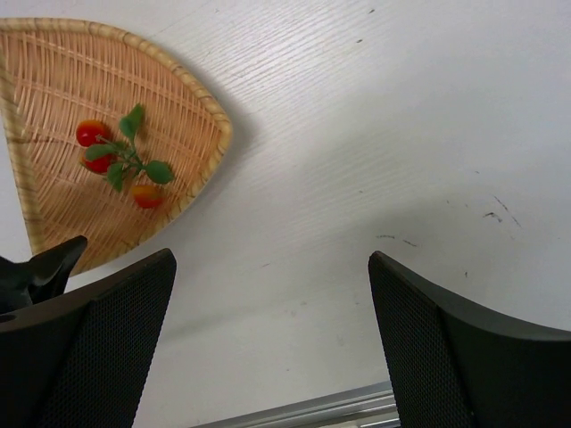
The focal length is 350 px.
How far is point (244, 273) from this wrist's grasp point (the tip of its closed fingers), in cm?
20.0

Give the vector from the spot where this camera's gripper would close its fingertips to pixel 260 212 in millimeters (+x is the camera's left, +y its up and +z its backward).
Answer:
(17, 23, -173)

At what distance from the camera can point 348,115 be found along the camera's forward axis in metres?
0.285

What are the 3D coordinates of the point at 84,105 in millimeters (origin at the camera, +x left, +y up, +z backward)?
(187, 105, -320)

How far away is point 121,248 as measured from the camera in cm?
31.3

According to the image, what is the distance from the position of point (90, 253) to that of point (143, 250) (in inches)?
2.02

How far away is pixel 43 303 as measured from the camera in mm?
87

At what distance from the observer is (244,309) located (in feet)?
1.164

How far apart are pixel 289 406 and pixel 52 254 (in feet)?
0.925

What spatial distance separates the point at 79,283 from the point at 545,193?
0.461 m

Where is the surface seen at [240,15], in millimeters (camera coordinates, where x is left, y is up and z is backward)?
(37, 165, -281)

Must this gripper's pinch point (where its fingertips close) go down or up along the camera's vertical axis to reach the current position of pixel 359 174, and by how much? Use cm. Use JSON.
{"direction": "up", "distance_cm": 5.5}

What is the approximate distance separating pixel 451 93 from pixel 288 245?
18.4 cm

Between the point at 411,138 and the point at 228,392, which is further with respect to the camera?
the point at 228,392

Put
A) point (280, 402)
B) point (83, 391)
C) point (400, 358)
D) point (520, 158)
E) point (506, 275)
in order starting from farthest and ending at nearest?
1. point (280, 402)
2. point (506, 275)
3. point (520, 158)
4. point (400, 358)
5. point (83, 391)

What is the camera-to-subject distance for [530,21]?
243mm

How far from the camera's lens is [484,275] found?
29.7 centimetres

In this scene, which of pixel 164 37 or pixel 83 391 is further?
pixel 164 37

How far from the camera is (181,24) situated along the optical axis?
292 millimetres

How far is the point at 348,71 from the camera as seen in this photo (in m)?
0.276

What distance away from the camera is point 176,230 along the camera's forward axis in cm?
34.6

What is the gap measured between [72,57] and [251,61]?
0.158m

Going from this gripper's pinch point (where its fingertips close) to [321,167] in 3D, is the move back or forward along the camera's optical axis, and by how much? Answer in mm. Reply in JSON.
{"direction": "forward", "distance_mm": 151}

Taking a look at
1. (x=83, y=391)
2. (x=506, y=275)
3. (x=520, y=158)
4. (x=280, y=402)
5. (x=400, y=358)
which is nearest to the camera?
(x=83, y=391)

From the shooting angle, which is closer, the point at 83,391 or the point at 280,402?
the point at 83,391

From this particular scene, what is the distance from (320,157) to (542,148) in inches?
6.65

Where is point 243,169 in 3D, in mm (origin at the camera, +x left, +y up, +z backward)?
(38, 45, -315)
